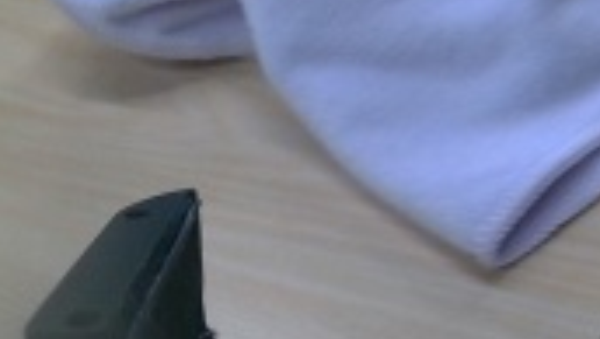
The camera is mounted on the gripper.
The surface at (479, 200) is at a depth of 20.0 cm.
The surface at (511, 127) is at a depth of 22.0 cm.
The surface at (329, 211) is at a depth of 22.9 cm.
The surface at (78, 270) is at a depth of 8.2 cm.
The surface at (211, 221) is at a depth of 23.8 cm.
